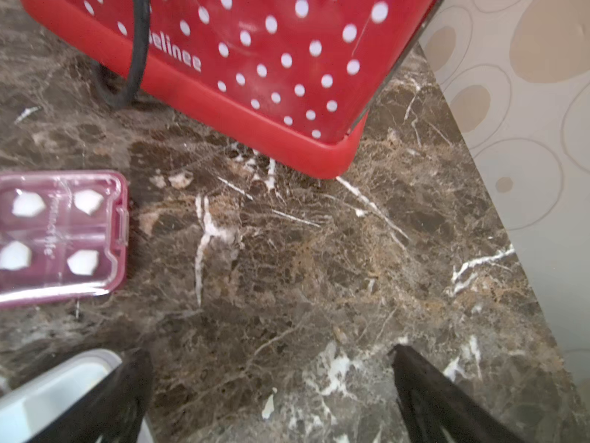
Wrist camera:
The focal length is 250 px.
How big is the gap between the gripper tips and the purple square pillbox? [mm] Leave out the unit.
147

